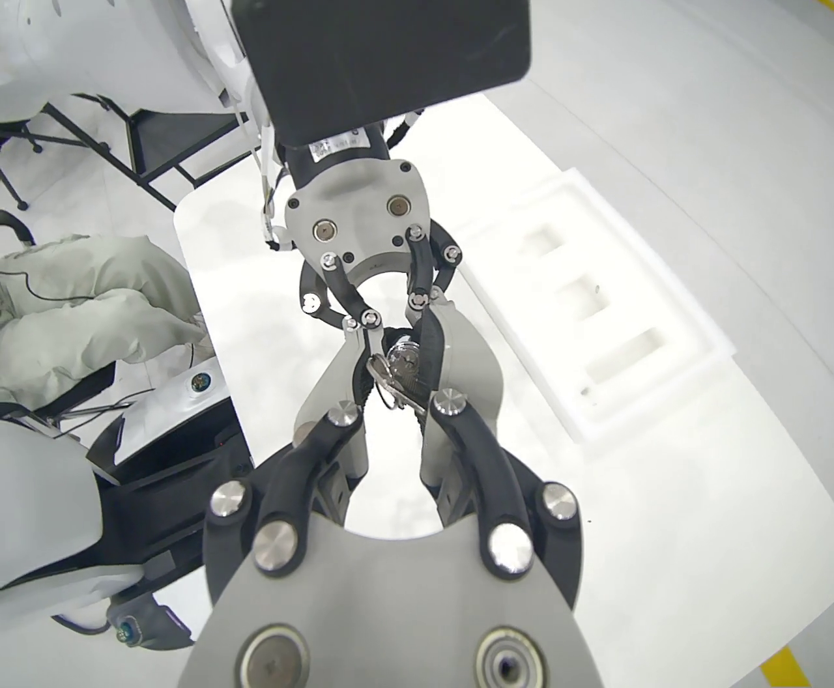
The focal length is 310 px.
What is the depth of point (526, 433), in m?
0.374
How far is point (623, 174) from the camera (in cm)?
106.0
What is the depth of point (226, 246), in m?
0.526
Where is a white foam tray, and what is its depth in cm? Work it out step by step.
Pixel: (609, 335)
Edges: (517, 199), (662, 406)
Size in the image = sqrt((662 - 517)^2 + (406 - 199)^2) = 253 px
Physical size ≈ 30.7 cm
Distance from the camera = focal length * physical size / size in the image = 310 * 30.7 / 253 = 37.6 cm
